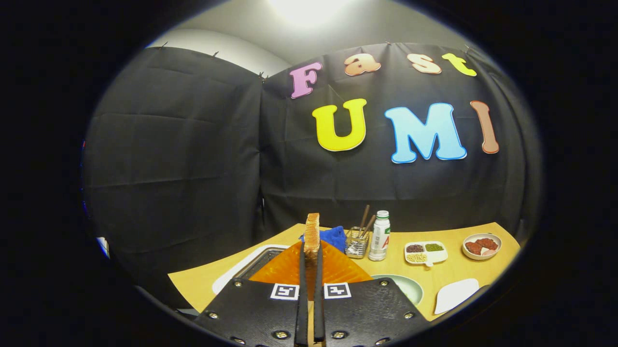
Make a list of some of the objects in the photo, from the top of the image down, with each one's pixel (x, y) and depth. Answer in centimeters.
1. blue letter m: [440, 124]; 48.5 cm
2. yellow letter u: [328, 139]; 81.5 cm
3. blue cloth: [336, 237]; 53.1 cm
4. white bottle: [379, 242]; 41.9 cm
5. glass utensil holder: [356, 246]; 47.4 cm

